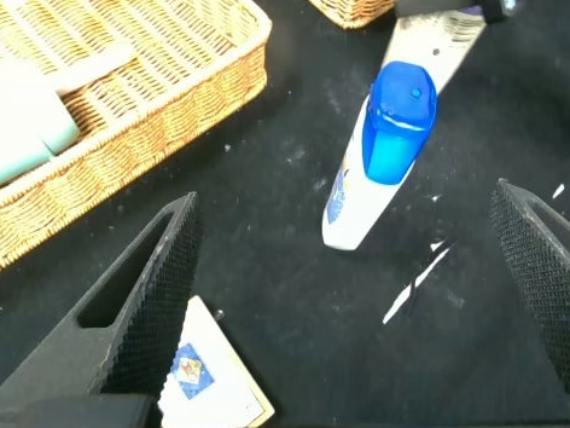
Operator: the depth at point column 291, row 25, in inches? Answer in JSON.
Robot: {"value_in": 16.4}
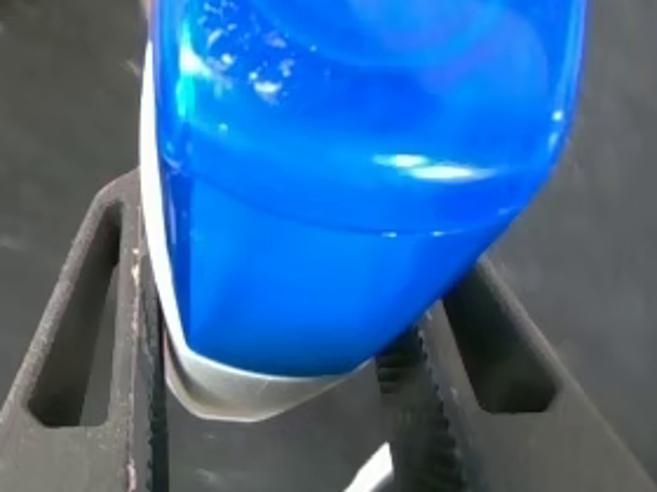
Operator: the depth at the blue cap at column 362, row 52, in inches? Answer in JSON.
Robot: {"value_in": 2.0}
